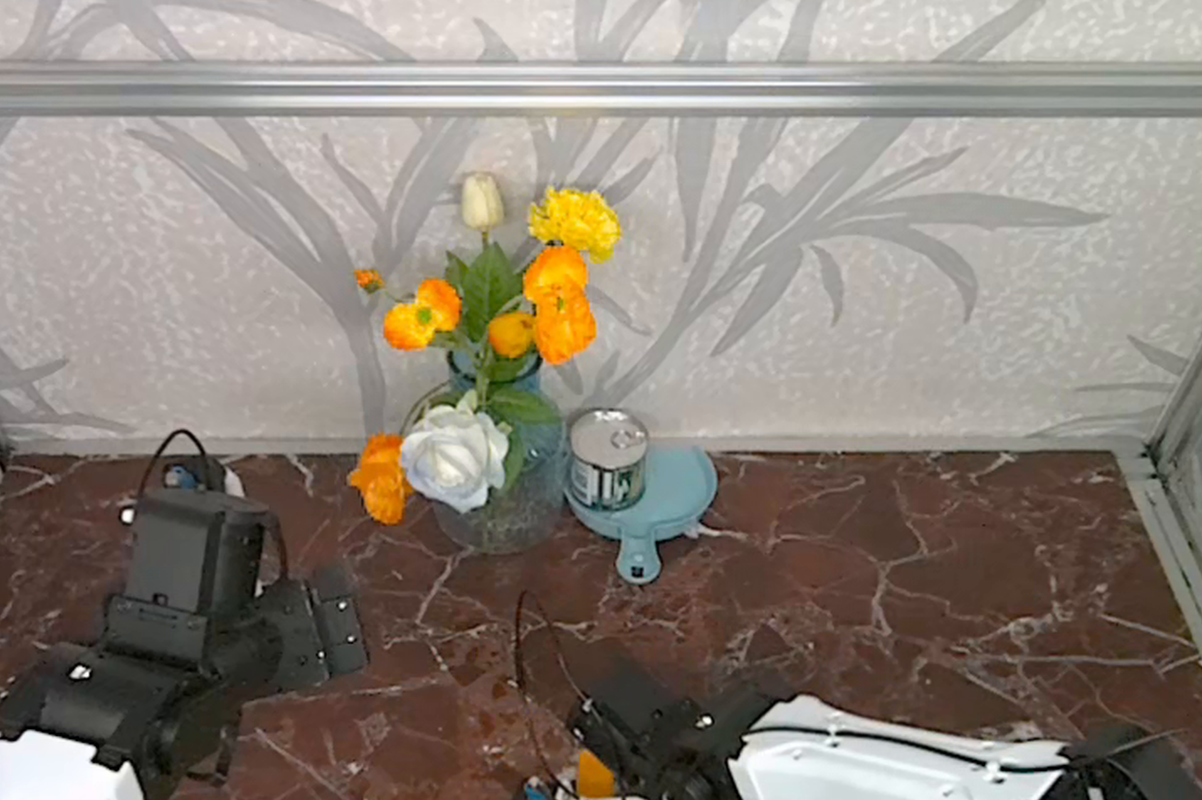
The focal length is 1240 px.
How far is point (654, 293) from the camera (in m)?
1.142
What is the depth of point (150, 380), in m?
1.214
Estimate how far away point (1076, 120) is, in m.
1.012
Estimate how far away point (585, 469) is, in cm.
114.0
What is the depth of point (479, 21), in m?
0.942
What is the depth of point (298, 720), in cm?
103.5
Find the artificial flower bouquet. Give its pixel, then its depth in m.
(523, 294), 0.786 m
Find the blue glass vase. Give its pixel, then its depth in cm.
(491, 387), 100.9 cm
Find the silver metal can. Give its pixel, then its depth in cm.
(607, 441), 116.3 cm
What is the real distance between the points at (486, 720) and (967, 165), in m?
0.619
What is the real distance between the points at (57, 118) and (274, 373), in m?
0.304
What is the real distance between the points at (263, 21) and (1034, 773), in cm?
76.6
